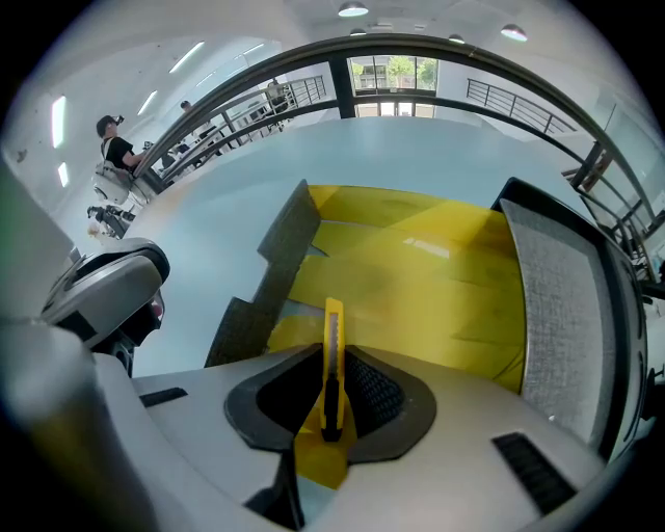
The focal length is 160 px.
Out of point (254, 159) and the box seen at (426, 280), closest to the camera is the box seen at (426, 280).
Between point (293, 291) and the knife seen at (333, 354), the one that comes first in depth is the knife seen at (333, 354).
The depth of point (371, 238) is 15 centimeters.
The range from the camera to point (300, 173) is 24 centimeters.
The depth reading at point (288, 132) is 40 centimeters.
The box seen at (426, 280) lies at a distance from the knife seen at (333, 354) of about 10 centimeters.
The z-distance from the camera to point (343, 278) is 14 centimeters.
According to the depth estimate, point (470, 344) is 9 centimeters from the camera.
